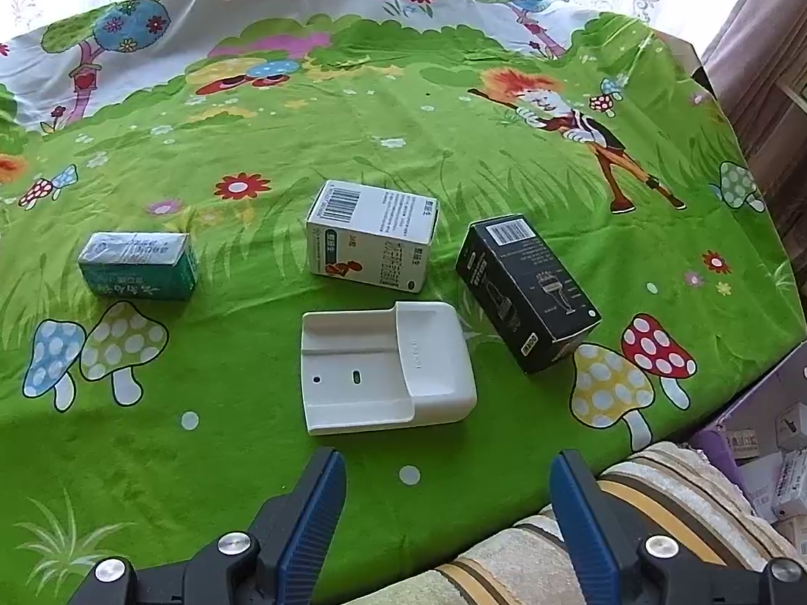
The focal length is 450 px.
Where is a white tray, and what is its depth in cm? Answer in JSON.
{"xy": [384, 367], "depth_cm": 23.2}
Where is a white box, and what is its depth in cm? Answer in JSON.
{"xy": [371, 237], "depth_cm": 22.7}
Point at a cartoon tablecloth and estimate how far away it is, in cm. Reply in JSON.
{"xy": [175, 440], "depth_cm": 18.6}
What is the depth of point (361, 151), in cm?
32.4
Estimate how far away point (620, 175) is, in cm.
38.9
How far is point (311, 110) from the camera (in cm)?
34.5
